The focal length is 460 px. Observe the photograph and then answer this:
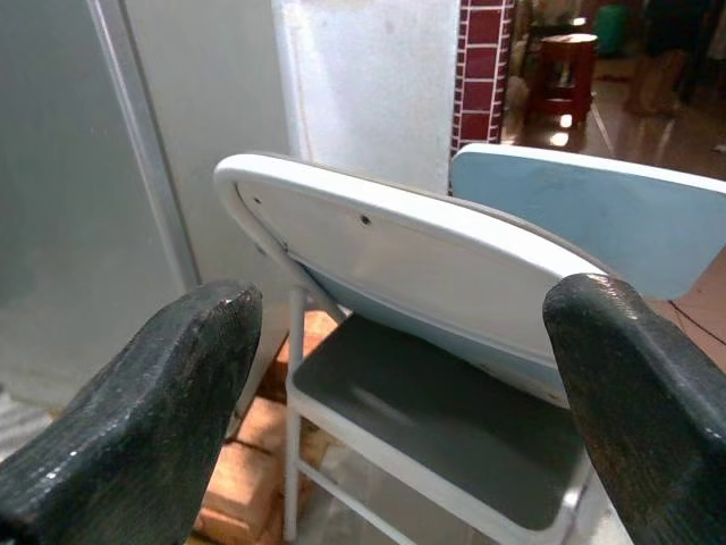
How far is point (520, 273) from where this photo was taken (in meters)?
0.29

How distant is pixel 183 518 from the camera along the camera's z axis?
0.07 meters

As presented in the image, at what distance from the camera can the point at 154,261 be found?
605 mm

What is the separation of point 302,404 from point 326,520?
37.7cm

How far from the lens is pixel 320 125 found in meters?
0.92

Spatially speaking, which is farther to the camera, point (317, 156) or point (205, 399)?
point (317, 156)

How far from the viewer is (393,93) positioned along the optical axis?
84.9 centimetres

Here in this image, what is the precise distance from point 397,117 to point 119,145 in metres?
0.51

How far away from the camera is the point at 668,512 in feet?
0.21

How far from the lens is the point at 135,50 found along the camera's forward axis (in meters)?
0.50

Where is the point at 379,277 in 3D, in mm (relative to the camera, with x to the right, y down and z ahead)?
(17, 9, 437)

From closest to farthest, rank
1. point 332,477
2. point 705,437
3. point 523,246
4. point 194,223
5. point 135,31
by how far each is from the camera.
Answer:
point 705,437 → point 523,246 → point 135,31 → point 194,223 → point 332,477

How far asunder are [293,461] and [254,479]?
6.7cm

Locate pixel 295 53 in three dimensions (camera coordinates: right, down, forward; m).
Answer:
(-0.124, -0.407, 0.868)

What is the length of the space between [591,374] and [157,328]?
7.6cm

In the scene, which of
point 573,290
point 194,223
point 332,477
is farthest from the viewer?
point 332,477

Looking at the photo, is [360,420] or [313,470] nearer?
[360,420]

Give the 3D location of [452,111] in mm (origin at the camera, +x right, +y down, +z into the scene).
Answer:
(165, -284, 829)

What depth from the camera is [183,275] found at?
618mm

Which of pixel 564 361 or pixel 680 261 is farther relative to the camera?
pixel 680 261

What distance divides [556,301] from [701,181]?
0.62m

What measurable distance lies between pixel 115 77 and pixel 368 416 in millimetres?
485

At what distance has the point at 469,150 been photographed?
0.71 meters
